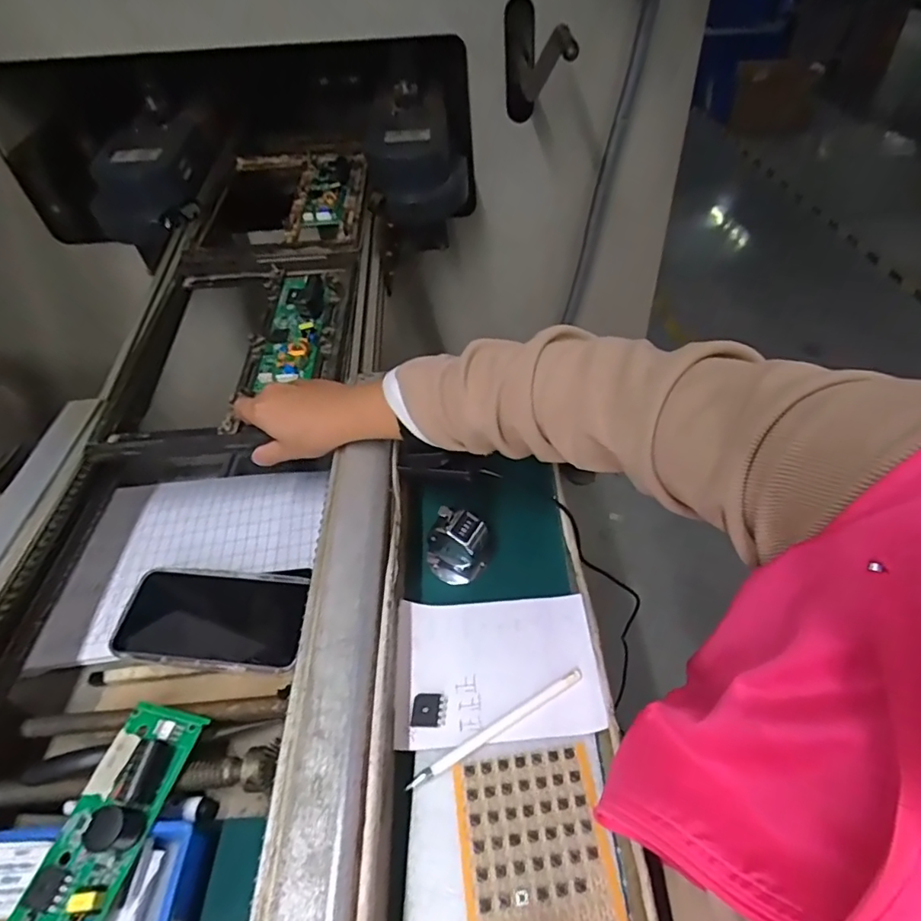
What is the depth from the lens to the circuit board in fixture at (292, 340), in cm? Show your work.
Edges: (295, 272), (257, 393)
Real size across the line of sight ≈ 14.3 cm
Size in pixels = √((295 − 257)² + (393 − 272)²) = 127 px
Focal length ≈ 540 px
Depth = focal length × real size ÷ size in pixels = 540 × 14.3 ÷ 127 = 60.8 cm
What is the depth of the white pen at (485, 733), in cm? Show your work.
Edges: (407, 788), (582, 673)
Real size across the line of sight ≈ 14.0 cm
Size in pixels = √((582 − 407)² + (788 − 673)²) = 209 px
Depth = focal length × real size ÷ size in pixels = 540 × 14.0 ÷ 209 = 36.2 cm
